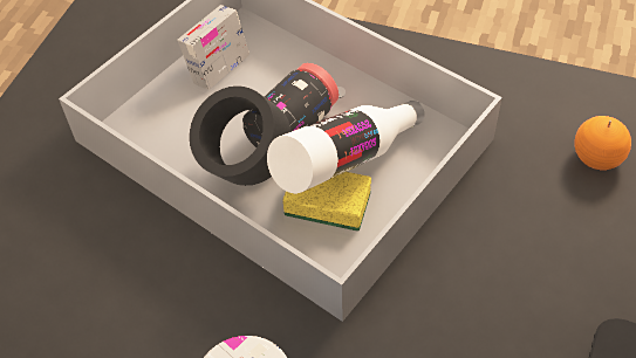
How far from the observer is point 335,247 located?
932 mm

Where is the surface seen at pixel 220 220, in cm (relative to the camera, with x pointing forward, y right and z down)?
(91.0, -10.2, 4.4)

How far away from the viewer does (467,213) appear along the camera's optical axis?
3.136 ft

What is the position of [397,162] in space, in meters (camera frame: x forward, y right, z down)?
(0.999, 0.093, -0.020)

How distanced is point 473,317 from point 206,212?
0.985 feet

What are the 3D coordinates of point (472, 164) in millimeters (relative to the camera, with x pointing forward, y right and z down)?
(996, 181, -17)

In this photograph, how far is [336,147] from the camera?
34.14 inches

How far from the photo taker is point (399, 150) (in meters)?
1.009

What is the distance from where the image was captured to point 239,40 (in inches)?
42.50

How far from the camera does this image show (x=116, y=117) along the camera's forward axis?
1.054 metres

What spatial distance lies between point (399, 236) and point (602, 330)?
224 mm

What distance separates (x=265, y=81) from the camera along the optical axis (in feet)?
3.552

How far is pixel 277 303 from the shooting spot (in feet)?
2.944

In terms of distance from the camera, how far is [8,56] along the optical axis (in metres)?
2.141
